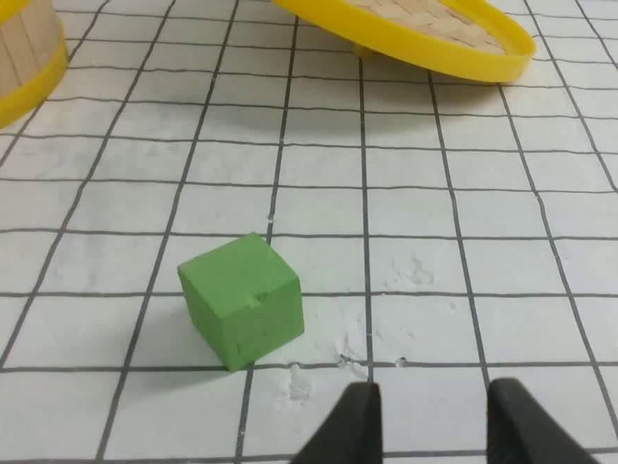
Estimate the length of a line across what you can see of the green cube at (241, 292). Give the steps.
True span ≈ 4.4 cm
Edges: (214, 248), (275, 349)
Apparent span = √((275 − 214)² + (349 − 248)²) = 118 px
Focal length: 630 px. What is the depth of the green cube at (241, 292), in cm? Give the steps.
Distance from the camera = focal length × true span / apparent span = 630 × 4.4 / 118 = 23.5 cm
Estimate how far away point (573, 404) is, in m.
0.24
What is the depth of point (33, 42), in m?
0.35
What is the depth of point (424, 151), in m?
0.35
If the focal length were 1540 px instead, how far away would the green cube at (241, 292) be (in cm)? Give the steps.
Distance from the camera = focal length × true span / apparent span = 1540 × 4.4 / 118 = 57.4 cm
